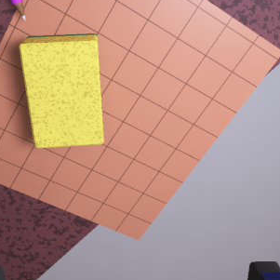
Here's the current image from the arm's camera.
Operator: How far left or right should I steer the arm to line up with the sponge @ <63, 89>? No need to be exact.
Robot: 6 cm to the left
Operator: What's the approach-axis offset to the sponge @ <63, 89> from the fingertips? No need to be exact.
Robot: 24 cm
